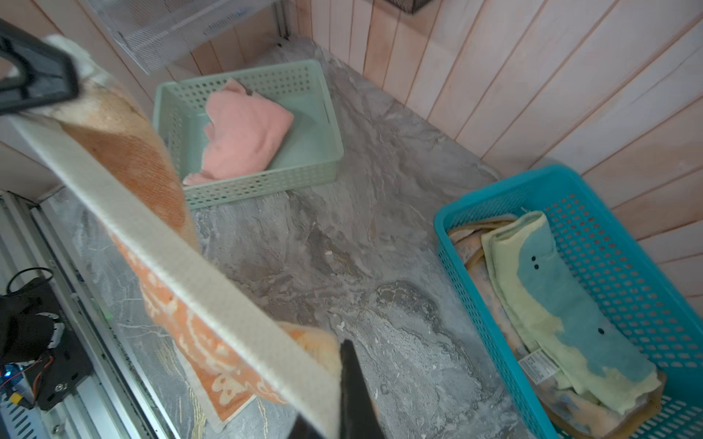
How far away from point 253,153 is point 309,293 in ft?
0.887

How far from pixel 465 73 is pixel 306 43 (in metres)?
0.435

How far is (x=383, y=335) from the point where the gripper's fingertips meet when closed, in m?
0.345

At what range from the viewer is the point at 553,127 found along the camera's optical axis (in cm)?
41.5

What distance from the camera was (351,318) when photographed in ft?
1.350

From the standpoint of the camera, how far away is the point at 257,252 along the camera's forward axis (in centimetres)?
45.4

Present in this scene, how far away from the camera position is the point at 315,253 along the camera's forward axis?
0.453 m

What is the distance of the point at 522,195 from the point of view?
423mm

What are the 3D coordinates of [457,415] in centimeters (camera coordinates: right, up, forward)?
(18.2, -27.6, 36.1)

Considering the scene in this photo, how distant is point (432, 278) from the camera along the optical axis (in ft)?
1.430

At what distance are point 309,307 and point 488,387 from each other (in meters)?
0.298

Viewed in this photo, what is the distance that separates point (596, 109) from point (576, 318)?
292 millimetres

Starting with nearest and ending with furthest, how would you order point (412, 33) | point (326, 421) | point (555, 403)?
point (326, 421) → point (555, 403) → point (412, 33)

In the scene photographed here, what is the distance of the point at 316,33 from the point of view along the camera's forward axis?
0.656 metres

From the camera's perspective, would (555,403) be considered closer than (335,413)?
No

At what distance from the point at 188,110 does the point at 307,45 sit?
1.155 feet

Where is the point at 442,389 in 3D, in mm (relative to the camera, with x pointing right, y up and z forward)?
(164, -249, 373)

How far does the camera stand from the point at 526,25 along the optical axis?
1.181 feet

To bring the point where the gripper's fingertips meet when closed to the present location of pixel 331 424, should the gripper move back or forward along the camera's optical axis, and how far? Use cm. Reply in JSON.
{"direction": "back", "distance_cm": 3.5}

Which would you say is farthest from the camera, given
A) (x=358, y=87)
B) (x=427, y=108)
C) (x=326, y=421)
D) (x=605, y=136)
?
(x=358, y=87)

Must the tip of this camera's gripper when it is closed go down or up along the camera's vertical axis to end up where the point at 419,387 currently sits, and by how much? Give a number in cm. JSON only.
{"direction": "down", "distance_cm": 19.6}

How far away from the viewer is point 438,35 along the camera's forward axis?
45.2 centimetres

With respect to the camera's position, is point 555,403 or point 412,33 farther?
point 412,33

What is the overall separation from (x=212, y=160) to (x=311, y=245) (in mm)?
251

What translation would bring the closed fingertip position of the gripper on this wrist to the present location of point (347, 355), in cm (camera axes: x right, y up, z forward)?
(0.5, 0.6, -1.1)

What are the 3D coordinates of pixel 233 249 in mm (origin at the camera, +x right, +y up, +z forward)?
(-187, -59, 456)

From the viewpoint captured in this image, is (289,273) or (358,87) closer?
(289,273)
